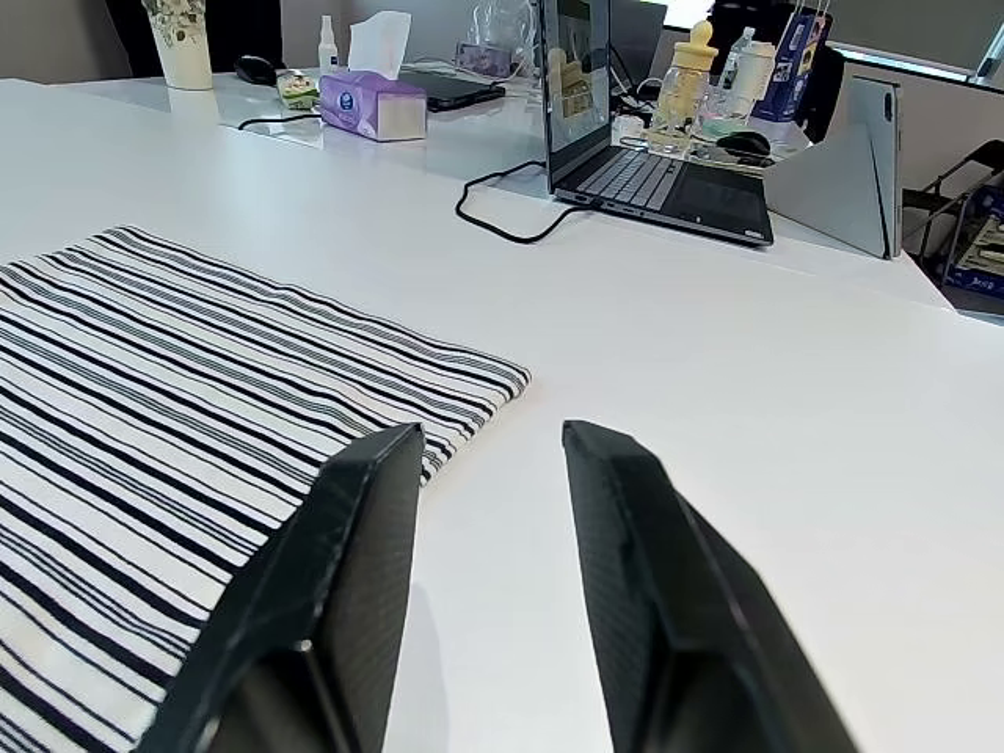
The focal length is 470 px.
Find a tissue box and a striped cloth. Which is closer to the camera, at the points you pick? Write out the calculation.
Tissue box: at (367, 105), depth ≈ 62.9 cm
Striped cloth: at (182, 388), depth ≈ 23.3 cm
Depths: 23.3 < 62.9
Closer to the camera: striped cloth
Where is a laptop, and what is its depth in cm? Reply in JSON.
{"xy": [622, 181], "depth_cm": 59.2}
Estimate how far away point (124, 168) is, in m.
0.448
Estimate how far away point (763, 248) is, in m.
0.509
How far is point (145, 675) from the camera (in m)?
0.139
